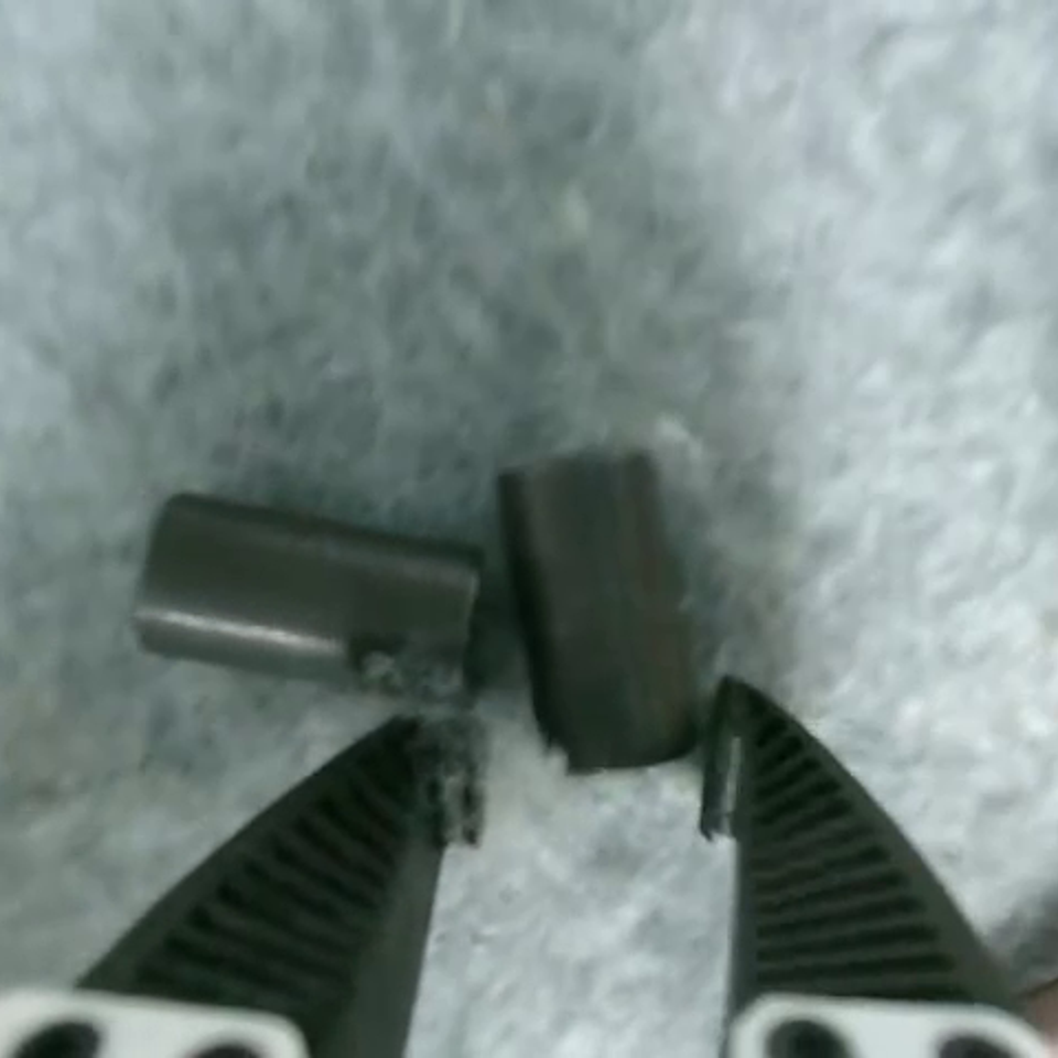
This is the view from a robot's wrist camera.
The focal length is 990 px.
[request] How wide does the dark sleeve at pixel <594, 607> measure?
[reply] 18mm.
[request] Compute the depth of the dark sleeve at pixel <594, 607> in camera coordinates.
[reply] 105mm.
